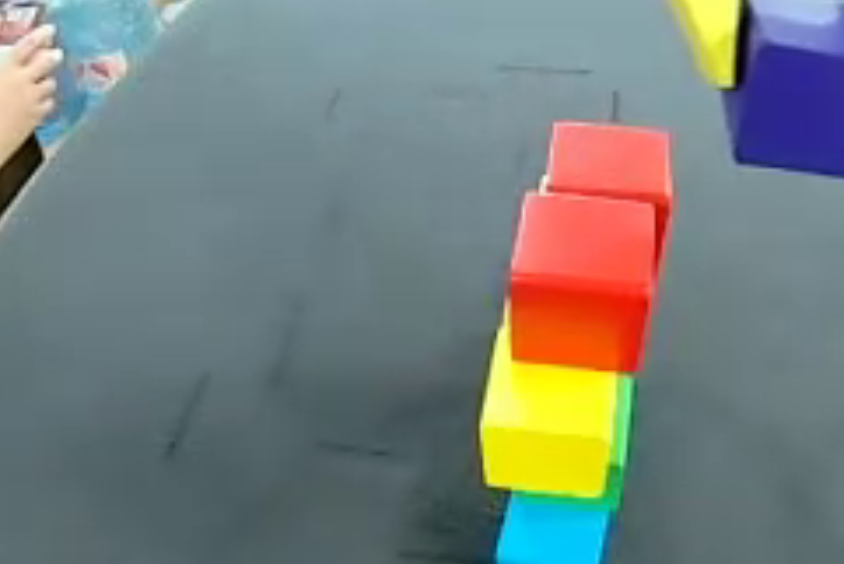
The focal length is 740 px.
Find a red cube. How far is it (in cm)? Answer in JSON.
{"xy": [579, 285], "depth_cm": 15.6}
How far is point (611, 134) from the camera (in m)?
0.189
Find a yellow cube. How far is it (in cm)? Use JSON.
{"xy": [548, 415], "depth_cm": 17.0}
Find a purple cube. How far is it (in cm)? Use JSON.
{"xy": [807, 110], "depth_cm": 13.3}
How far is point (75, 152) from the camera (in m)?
0.386
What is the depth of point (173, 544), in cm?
24.3
